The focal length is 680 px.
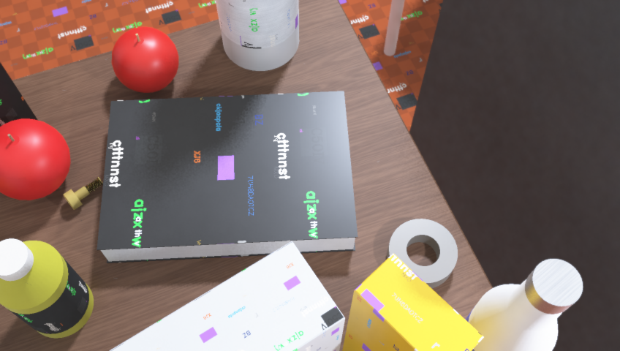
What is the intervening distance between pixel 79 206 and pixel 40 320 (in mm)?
140

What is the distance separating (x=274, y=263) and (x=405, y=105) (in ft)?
3.972

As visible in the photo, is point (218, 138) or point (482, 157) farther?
point (482, 157)

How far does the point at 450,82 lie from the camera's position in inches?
40.45

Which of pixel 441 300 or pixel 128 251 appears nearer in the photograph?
pixel 441 300

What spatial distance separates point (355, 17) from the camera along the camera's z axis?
173.1cm

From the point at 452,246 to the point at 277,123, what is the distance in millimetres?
212

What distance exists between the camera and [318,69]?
0.769 m

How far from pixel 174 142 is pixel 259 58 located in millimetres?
140

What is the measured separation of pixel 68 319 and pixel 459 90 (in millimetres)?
645

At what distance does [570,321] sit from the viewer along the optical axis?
91.4 centimetres

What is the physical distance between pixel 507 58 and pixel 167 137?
432 mm

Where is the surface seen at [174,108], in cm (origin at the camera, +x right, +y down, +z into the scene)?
(-13.9, -6.9, 70.2)

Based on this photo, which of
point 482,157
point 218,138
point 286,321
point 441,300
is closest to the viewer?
point 286,321

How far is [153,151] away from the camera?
2.226ft

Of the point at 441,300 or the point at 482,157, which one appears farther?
the point at 482,157

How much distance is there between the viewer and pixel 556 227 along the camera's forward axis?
868 mm

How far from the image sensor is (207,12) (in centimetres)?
173.7

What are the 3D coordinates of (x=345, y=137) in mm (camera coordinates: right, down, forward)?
(36, -38, 687)

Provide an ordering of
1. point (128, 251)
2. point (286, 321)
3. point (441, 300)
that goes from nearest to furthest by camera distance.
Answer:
point (286, 321) → point (441, 300) → point (128, 251)

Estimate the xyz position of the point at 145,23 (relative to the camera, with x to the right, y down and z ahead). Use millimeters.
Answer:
(-413, -382, 1720)

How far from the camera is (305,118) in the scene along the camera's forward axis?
27.44 inches

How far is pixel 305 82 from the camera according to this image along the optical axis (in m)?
0.761
